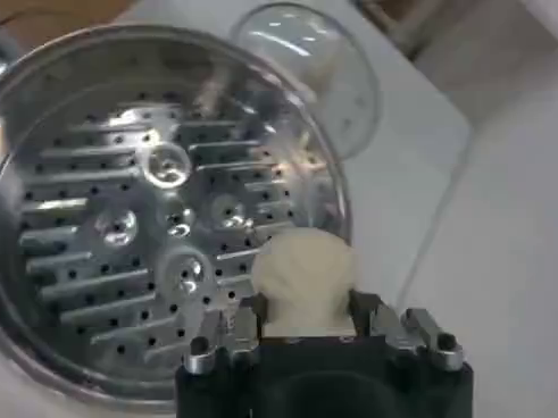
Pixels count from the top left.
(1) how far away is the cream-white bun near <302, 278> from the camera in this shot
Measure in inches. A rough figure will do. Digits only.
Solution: 7
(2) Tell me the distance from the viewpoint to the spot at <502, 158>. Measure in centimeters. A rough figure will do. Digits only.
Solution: 61
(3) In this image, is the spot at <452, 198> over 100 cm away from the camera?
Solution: No.
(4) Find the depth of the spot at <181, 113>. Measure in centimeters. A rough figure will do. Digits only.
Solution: 38
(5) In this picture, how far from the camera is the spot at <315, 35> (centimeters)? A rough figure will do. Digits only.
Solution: 66
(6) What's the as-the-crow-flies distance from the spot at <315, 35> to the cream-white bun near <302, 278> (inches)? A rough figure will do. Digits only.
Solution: 23
